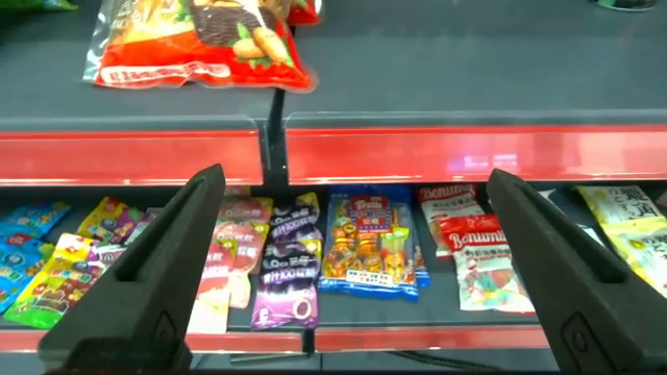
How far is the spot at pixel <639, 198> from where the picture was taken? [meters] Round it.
Approximately 0.66 meters

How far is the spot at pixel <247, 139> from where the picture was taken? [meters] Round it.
Approximately 0.23 meters

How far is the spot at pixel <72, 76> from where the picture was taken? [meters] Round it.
Approximately 0.28 meters

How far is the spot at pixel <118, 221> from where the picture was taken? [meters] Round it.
Approximately 0.65 meters

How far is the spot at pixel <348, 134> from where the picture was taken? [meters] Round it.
Approximately 0.23 meters

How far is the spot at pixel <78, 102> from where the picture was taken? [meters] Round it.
Approximately 0.25 meters

